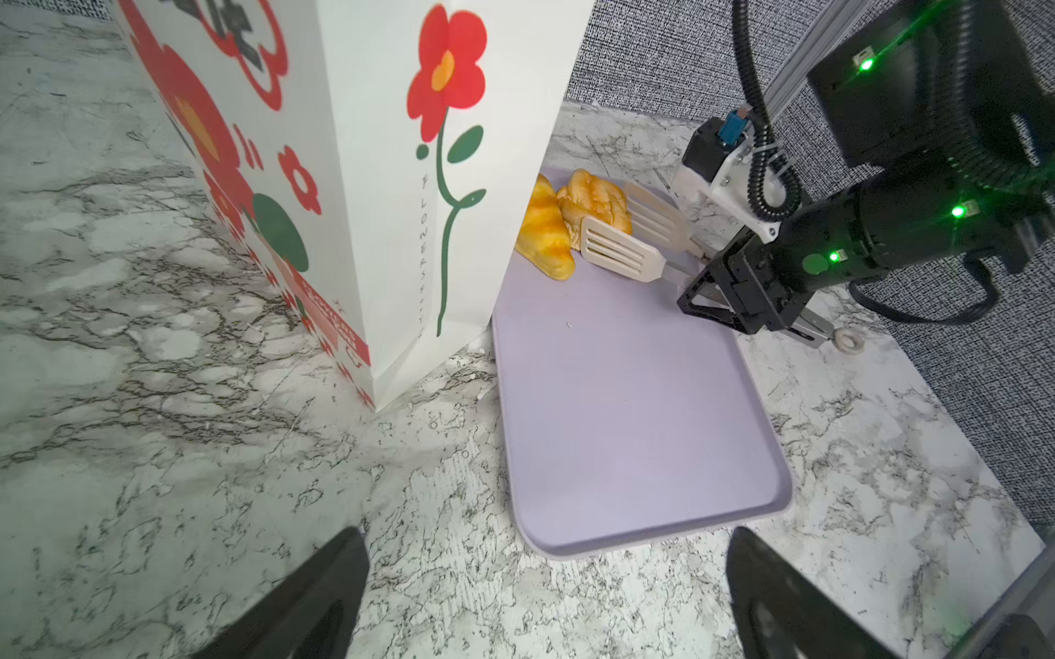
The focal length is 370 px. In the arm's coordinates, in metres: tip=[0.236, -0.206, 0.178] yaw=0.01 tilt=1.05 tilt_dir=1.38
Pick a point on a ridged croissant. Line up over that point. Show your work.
Ridged croissant: at (543, 239)
Where the gripper would land: (450, 571)
Error right in the image ≈ 0.049 m
Error up in the image ≈ 0.249 m
Image right, in the arm's axes = (cos(yaw), sin(yaw)) = (cos(0.01), sin(0.01)) = (1.000, 0.010)
Image up, in the arm's axes = (-sin(yaw), cos(yaw)) = (-0.010, 1.000)
Move = error right * image right + error up * image up = 0.049 * (1.000, 0.010) + 0.249 * (-0.010, 1.000) = (0.047, 0.249) m
Target = tip + move = (0.236, -0.206) + (0.047, 0.249) = (0.283, 0.043) m
Distance to move = sqrt(0.047^2 + 0.249^2) = 0.253 m
Lined up before the move (within 0.02 m)? 0.253 >= 0.02, so no
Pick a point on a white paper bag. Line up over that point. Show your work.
White paper bag: at (393, 171)
Where the gripper would land: (450, 571)
Error right in the image ≈ -0.056 m
Error up in the image ≈ 0.105 m
Image right, in the arm's axes = (cos(yaw), sin(yaw)) = (cos(0.01), sin(0.01)) = (1.000, 0.010)
Image up, in the arm's axes = (-sin(yaw), cos(yaw)) = (-0.010, 1.000)
Move = error right * image right + error up * image up = -0.056 * (1.000, 0.010) + 0.105 * (-0.010, 1.000) = (-0.057, 0.104) m
Target = tip + move = (0.236, -0.206) + (-0.057, 0.104) = (0.179, -0.102) m
Distance to move = sqrt((-0.057)^2 + 0.104^2) = 0.119 m
Lined up before the move (within 0.02 m)? 0.119 >= 0.02, so no
